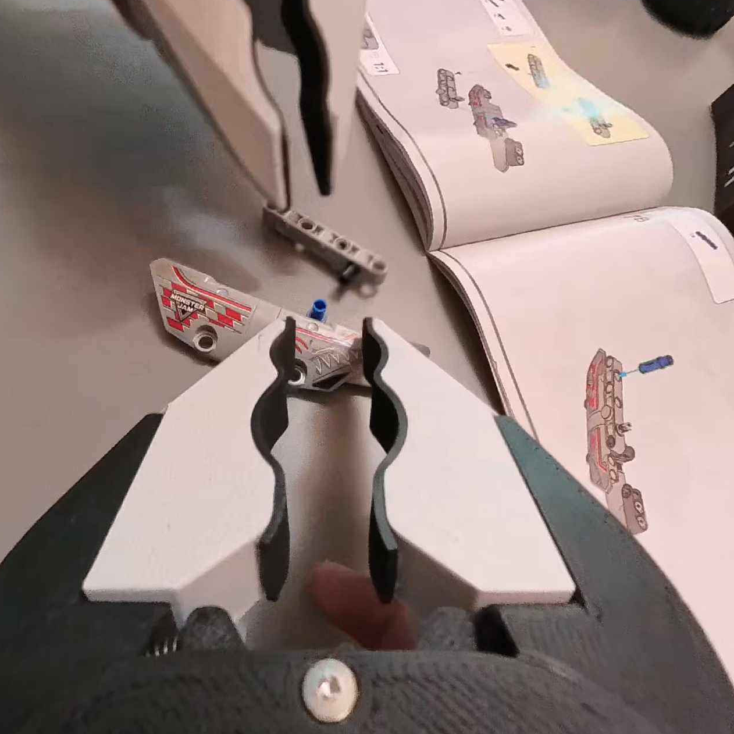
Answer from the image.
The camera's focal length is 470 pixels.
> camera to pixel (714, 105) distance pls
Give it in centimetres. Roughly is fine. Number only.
28
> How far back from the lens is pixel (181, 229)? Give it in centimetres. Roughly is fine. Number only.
18
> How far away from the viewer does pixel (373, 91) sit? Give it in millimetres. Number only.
220
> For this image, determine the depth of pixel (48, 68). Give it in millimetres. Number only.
190
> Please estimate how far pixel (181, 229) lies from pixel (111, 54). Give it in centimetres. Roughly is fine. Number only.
10
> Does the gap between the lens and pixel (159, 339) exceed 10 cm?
Yes
